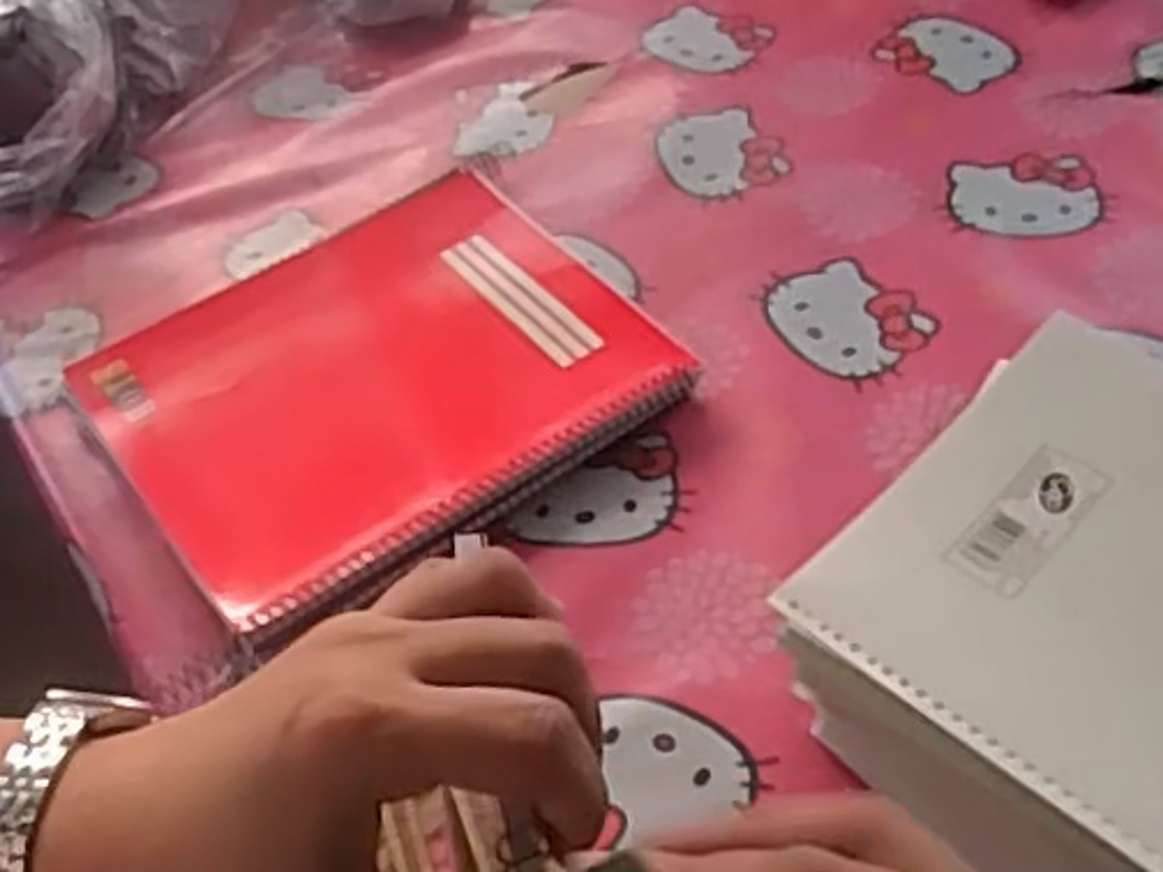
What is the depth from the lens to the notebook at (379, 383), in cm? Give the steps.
Opposite edges: (160, 535), (598, 275)
Actual size parallel to the image plane ≈ 25.6 cm
Size in the image = √((598 - 160)² + (535 - 275)²) = 509 px
Focal length ≈ 1320 px
Depth = focal length × actual size / size in the image = 1320 × 25.6 / 509 = 66.4 cm
